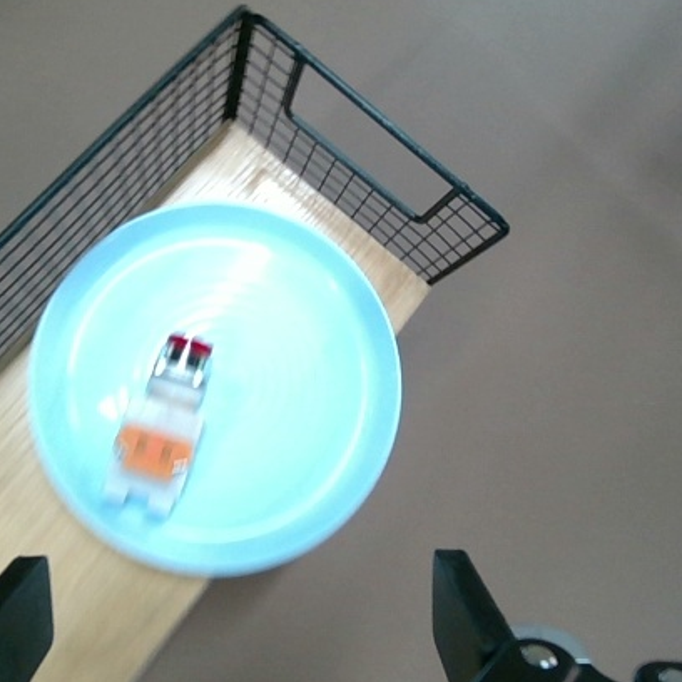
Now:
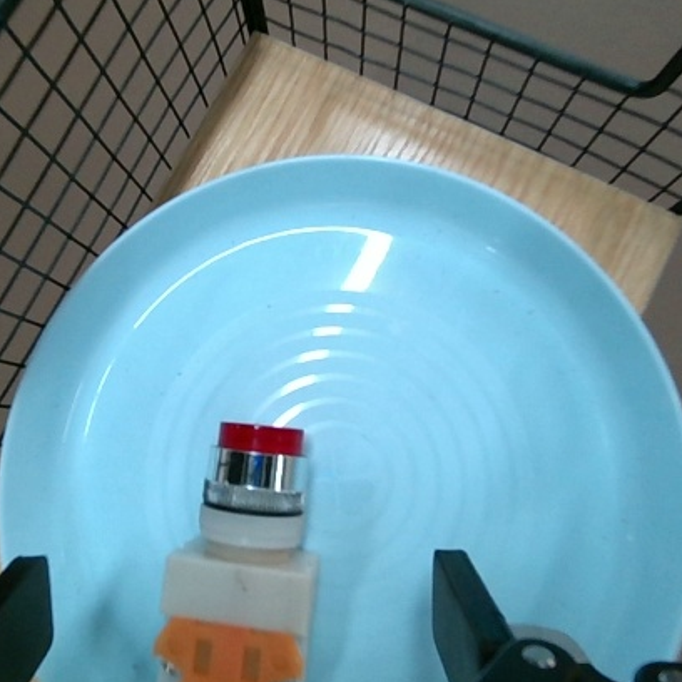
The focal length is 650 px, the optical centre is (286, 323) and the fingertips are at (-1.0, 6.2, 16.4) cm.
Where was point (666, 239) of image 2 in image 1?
[420, 295]
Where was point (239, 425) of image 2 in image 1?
[180, 338]
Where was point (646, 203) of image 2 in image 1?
[415, 274]
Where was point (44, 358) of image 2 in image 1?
[75, 275]
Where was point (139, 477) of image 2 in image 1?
[114, 354]
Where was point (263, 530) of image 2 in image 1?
[182, 391]
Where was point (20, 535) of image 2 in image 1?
[42, 370]
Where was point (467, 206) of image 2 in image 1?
[324, 253]
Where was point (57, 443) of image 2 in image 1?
[69, 325]
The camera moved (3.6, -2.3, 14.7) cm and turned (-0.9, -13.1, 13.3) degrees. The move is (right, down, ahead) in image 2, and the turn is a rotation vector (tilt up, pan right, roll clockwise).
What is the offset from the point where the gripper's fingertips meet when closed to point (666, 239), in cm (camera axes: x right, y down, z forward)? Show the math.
Match in image 1: (420, 295)
Lens distortion: small
With the camera's turn undone = (420, 295) rotated by (0.9, 13.1, -13.3) degrees = (572, 232)
Disparity in x = 572 - 666 = -94 px
Pixels from centre = 572 - 286 = 286 px
Depth = (focal length · move right - pixels from centre · move ahead) / disparity = (650 · 3.6 - 286 · 14.7) / (-94) = (2340 - 4204.2) / (-94) = -1864.2 / (-94) = 19.8 cm
Right of the camera = (x - centre x) · depth / focal length = (666 - 286) · 19.8 / 650 = 11.6 cm
Down from the camera = (y - centre y) · depth / focal length = (239 - 323) · 19.8 / 650 = -2.6 cm
Offset = (right, down, depth) - fingertips = (11.6, -2.6, 19.8) - (-1.0, 6.2, 16.4) = (12.6, -8.8, 3.4) cm
Between the fingers? no
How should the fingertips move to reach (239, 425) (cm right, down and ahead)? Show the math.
Match in image 1: (180, 338)
Lens distortion: small
With the camera's turn undone = (180, 338) rotated by (0.9, 13.1, -13.3) degrees = (333, 334)
Disparity in x = 333 - 239 = 94 px
Pixels from centre = 333 - 286 = 47 px
Depth = (focal length · move right - pixels from centre · move ahead) / disparity = (650 · 3.6 - 47 · 14.7) / 94 = (2340 - 690.9) / 94 = 1649.1 / 94 = 17.5 cm
Right of the camera = (x - centre x) · depth / focal length = (239 - 286) · 17.5 / 650 = -1.3 cm
Down from the camera = (y - centre y) · depth / focal length = (425 - 323) · 17.5 / 650 = 2.7 cm
Offset = (right, down, depth) - fingertips = (-1.3, 2.7, 17.5) - (-1.0, 6.2, 16.4) = (-0.3, -3.5, 1.1) cm
Between the fingers? no
